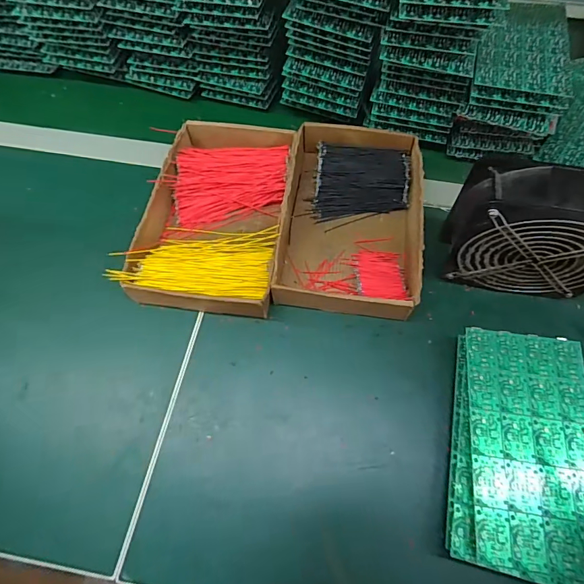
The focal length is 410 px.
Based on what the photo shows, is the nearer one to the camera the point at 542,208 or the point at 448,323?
the point at 542,208

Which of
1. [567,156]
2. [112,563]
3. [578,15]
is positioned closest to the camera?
[112,563]

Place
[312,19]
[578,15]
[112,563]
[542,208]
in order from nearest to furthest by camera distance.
[542,208]
[112,563]
[312,19]
[578,15]

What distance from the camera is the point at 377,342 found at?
433 mm

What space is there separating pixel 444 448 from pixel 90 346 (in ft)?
1.191

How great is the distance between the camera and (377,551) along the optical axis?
0.382m

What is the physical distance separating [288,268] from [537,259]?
25.2 cm

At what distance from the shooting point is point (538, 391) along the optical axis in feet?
1.216

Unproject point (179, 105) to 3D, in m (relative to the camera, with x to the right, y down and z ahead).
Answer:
(-0.169, -0.283, 0.602)

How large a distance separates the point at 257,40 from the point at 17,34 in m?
0.372

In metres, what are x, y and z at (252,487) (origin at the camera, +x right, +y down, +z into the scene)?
(-0.032, 0.167, 0.400)

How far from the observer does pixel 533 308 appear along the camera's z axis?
445 mm

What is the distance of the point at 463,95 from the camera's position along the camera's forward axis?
1.569 ft

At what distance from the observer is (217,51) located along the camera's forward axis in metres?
0.530

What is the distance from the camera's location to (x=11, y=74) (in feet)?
2.070

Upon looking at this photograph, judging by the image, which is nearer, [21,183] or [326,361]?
[326,361]

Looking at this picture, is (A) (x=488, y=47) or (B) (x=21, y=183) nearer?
(A) (x=488, y=47)

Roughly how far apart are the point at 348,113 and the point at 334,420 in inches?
15.07

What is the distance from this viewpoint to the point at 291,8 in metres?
0.431

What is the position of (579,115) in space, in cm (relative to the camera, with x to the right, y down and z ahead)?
(39.5, -24.1, 51.1)

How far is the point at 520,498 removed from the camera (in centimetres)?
34.2

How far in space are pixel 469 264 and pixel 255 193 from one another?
0.254m

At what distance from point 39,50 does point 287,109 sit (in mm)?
374
